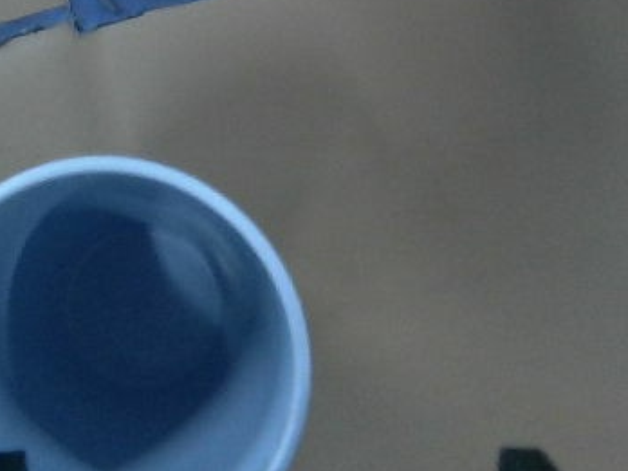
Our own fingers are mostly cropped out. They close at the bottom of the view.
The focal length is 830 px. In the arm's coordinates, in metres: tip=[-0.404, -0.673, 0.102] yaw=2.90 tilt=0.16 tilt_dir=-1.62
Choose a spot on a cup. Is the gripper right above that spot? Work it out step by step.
Cup: at (103, 323)
Where the gripper would land: (267, 463)
Offset right in the image ≈ -0.047 m
Offset up in the image ≈ 0.013 m
Image right, in the arm's axes = (cos(yaw), sin(yaw)) = (cos(2.90), sin(2.90)) = (-0.971, 0.239)
Image up, in the arm's axes = (-sin(yaw), cos(yaw)) = (-0.239, -0.971)
Move = offset right × image right + offset up × image up = -0.047 × (-0.971, 0.239) + 0.013 × (-0.239, -0.971) = (0.043, -0.024) m
Target = tip + move = (-0.404, -0.673) + (0.043, -0.024) = (-0.361, -0.697) m
Length of the move = √(0.043² + (-0.024)²) = 0.049 m
Lined up (within 0.02 m)? 0.049 ≥ 0.02, so no
